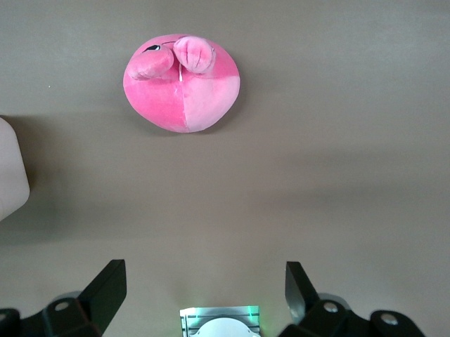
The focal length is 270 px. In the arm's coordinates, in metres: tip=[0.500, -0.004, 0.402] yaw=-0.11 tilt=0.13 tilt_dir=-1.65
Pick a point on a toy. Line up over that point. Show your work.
Toy: pixel (181, 81)
Going straight down, the gripper lands at: (218, 150)
Offset right in the picture ~ -0.047 m
Offset up in the picture ~ 0.126 m
Picture right, in the arm's axes = (cos(yaw), sin(yaw)) = (cos(-0.11), sin(-0.11)) = (0.994, -0.110)
Picture up, in the arm's axes = (-sin(yaw), cos(yaw)) = (0.110, 0.994)
Move = offset right * picture right + offset up * picture up = -0.047 * (0.994, -0.110) + 0.126 * (0.110, 0.994) = (-0.033, 0.130) m
New position = tip + move = (0.500, -0.004) + (-0.033, 0.130) = (0.467, 0.126) m
Distance to move = sqrt((-0.033)**2 + 0.130**2) = 0.134 m
Lined up before the move (within 0.02 m)? 0.134 >= 0.02, so no
